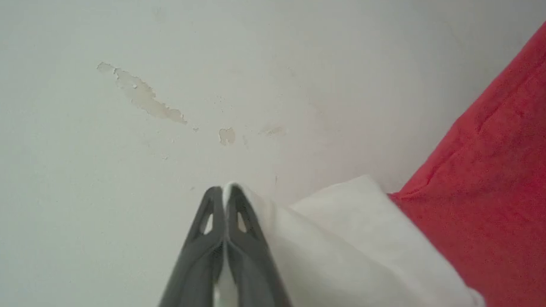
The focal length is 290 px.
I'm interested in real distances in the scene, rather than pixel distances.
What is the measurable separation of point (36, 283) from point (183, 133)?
161 mm

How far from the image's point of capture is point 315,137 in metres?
0.284

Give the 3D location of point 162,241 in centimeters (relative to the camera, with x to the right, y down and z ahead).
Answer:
(-9.1, 7.3, 23.3)

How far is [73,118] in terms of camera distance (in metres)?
0.218

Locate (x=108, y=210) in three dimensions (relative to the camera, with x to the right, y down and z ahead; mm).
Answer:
(-132, 46, 223)

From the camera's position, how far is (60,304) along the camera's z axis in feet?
0.651

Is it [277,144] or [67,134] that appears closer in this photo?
[67,134]

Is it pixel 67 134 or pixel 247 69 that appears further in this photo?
pixel 247 69

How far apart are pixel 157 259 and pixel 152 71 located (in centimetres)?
16.2

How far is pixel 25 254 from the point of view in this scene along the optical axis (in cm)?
19.7

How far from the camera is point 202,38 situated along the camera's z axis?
25.7cm

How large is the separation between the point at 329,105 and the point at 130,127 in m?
0.183

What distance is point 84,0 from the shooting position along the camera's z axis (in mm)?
218

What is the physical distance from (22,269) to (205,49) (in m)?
0.230

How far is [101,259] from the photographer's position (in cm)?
21.4

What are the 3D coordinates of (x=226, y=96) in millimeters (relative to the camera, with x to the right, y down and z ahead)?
(-43, -52, 267)

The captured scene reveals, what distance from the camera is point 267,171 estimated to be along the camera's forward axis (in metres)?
0.278

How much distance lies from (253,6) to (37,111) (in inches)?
8.07

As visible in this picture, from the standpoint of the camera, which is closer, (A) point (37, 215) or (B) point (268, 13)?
(A) point (37, 215)

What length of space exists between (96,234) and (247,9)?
0.765ft

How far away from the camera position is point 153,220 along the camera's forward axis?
9.21 inches
